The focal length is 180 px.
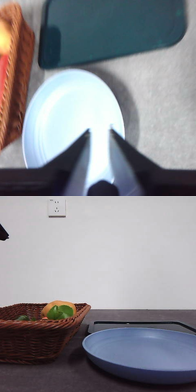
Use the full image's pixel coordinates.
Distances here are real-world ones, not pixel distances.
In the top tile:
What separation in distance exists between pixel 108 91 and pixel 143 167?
0.613ft

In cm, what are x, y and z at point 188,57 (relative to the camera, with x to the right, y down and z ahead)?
(11.2, -5.0, 22.7)

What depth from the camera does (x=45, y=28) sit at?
1.274ft

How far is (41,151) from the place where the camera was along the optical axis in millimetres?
317

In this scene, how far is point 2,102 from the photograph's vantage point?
0.996ft

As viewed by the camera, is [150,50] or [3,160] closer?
[150,50]

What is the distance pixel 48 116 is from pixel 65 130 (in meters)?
0.044

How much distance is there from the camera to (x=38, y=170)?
0.191 ft

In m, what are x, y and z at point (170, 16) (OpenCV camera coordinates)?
(0.095, -0.108, 0.241)

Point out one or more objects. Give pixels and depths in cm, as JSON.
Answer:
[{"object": "blue plate", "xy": [71, 102], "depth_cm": 31.5}, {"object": "basket", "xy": [21, 77], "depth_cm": 33.8}]

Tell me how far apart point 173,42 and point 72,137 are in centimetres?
20.4

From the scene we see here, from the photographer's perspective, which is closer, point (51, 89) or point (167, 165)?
point (167, 165)

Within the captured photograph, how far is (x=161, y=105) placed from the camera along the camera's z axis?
0.775ft

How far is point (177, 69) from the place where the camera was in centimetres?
23.2

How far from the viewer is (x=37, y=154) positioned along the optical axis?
1.019 ft

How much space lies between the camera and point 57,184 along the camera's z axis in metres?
0.058

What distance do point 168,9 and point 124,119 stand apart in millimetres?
159

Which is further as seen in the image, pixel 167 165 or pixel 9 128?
pixel 9 128
